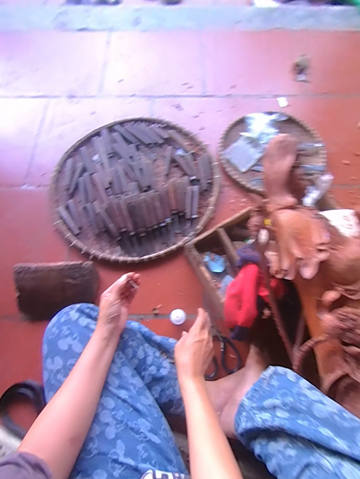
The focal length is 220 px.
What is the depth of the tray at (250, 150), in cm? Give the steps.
Opposite edges: (219, 152), (326, 152)
True size ~ 35.9 cm
Apparent size = 326 - 219 = 107 px
Distance = focal length * true size / apparent size = 220 * 35.9 / 107 = 73.8 cm
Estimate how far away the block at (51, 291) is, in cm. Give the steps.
Opposite edges: (14, 288), (99, 288)
True size ~ 22.0 cm
Apparent size = 99 - 14 = 85 px
Distance = focal length * true size / apparent size = 220 * 22.0 / 85 = 56.9 cm
